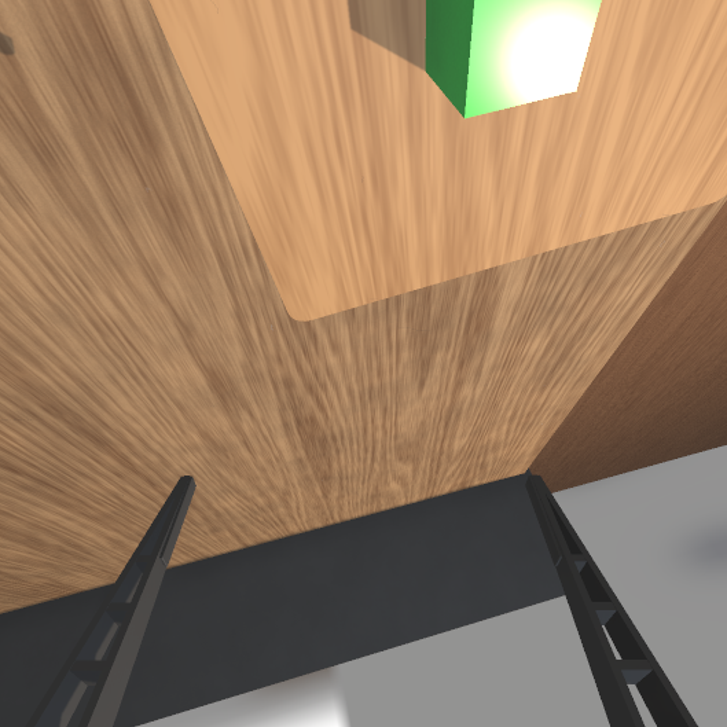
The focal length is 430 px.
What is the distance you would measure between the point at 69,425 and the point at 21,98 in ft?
0.808

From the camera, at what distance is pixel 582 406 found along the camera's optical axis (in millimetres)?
2654

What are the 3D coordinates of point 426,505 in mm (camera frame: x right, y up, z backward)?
(109, -242, -736)

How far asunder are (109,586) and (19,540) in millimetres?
260

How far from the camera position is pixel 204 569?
0.690 metres

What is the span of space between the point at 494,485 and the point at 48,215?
2.379 ft

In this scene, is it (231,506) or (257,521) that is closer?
(231,506)

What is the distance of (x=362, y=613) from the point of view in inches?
25.52

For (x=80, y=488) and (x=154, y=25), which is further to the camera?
(x=80, y=488)

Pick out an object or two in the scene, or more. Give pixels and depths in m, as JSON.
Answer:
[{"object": "cube", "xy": [509, 35], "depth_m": 0.145}]

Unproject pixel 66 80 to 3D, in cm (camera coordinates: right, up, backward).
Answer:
(-11.4, 10.9, -16.2)

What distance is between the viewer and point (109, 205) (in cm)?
20.4

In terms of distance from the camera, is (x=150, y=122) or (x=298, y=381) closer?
(x=150, y=122)

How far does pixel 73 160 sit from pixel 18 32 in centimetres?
4.6

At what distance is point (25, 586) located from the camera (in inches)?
23.37

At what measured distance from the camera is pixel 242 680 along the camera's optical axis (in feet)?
1.990

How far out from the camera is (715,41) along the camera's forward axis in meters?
0.214

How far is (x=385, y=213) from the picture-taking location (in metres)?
0.247
